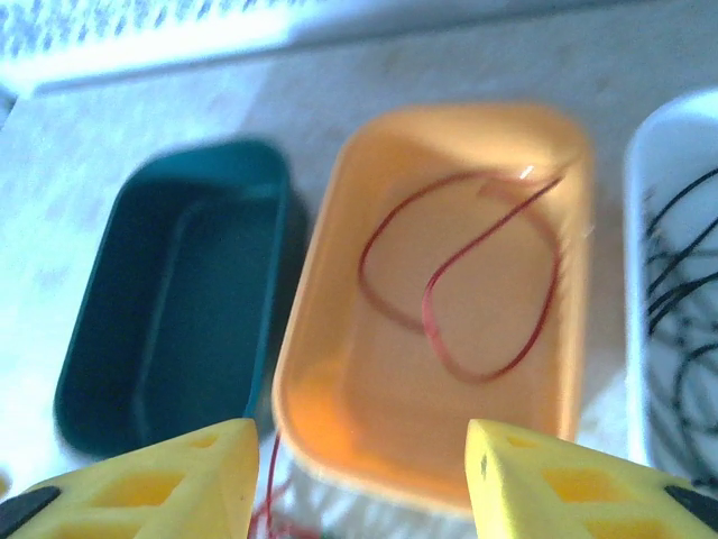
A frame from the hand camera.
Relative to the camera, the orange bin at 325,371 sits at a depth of 11.8 inches.
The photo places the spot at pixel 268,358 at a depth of 10.9 inches.
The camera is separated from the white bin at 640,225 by 9.1 inches.
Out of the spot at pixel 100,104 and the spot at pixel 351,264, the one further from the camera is the spot at pixel 100,104.
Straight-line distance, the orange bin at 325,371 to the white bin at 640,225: 8.1 inches.
